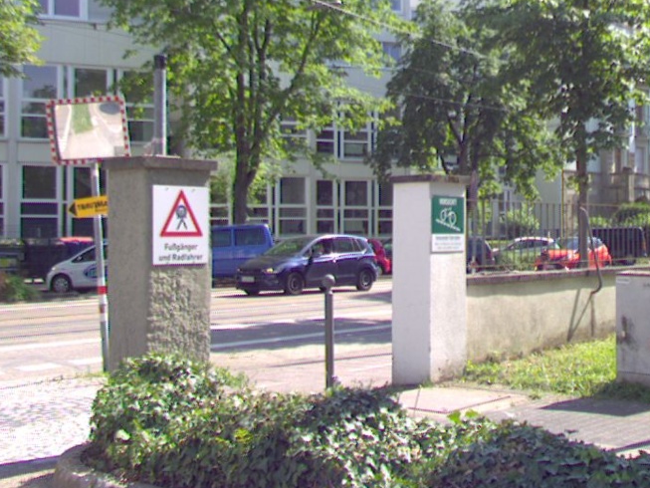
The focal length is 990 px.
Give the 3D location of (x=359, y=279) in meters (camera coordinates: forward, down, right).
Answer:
(27.18, 0.93, 1.00)

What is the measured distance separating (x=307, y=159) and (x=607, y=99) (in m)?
18.4

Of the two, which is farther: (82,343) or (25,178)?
(25,178)

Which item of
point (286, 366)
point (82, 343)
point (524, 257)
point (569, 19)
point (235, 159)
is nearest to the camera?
point (524, 257)

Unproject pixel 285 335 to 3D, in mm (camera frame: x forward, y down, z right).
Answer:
(16492, 1444, -609)

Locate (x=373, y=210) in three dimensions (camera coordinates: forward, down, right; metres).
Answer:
(48.89, -1.60, 2.49)

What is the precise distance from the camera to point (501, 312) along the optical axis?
979cm

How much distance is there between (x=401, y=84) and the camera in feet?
146

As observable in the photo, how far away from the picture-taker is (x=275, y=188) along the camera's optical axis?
45561mm

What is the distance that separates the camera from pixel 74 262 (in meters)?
29.6

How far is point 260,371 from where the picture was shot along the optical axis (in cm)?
1128

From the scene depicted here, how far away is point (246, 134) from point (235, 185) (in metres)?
4.48

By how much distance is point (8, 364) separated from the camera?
517 inches

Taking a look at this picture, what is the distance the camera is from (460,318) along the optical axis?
9.19 m

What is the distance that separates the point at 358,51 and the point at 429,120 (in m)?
8.39

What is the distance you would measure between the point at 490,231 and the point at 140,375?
428 cm

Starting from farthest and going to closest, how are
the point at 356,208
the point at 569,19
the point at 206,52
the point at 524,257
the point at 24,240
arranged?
the point at 356,208, the point at 24,240, the point at 206,52, the point at 569,19, the point at 524,257

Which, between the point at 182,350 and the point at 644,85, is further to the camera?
the point at 644,85

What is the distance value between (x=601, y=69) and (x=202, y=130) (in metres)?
21.6

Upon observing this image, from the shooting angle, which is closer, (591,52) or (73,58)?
(591,52)

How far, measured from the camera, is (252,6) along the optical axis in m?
31.0

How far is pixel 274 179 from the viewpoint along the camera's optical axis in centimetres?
4550

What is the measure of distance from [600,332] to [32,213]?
30792mm
